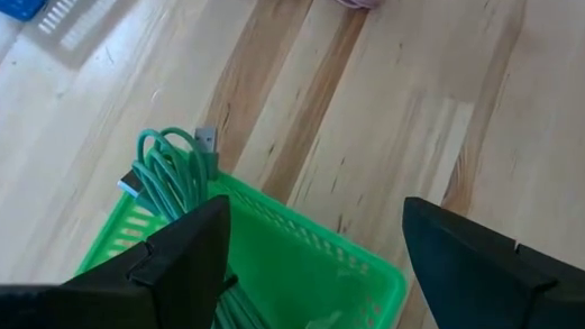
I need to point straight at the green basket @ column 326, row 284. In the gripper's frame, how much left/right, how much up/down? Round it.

Shift 2 cm to the right and 9 cm down.

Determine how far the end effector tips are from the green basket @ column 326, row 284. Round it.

It measures 12 cm.

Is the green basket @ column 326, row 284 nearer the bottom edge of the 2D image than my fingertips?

Yes.

